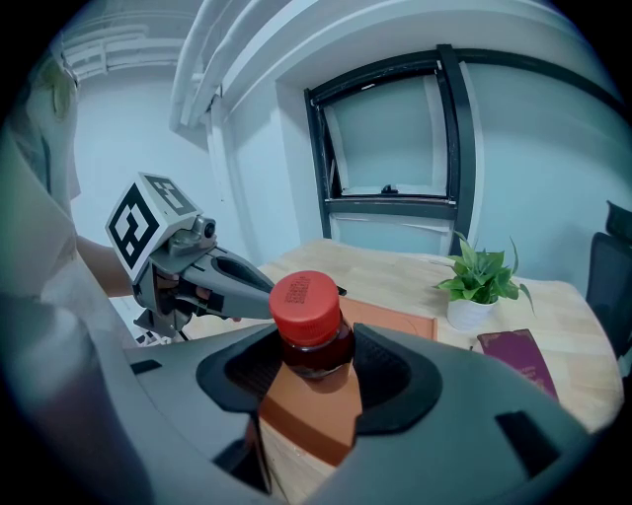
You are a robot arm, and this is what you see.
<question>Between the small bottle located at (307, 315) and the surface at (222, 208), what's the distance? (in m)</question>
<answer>Around 1.524 metres, point to point.</answer>
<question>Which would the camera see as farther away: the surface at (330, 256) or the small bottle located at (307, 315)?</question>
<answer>The surface at (330, 256) is farther.</answer>
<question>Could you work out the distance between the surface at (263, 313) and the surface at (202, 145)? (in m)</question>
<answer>I'd say 2.044 metres.</answer>
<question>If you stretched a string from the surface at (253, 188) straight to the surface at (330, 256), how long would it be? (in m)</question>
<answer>approx 0.985 metres</answer>
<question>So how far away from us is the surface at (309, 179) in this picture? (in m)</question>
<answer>About 0.993 metres from the camera.</answer>
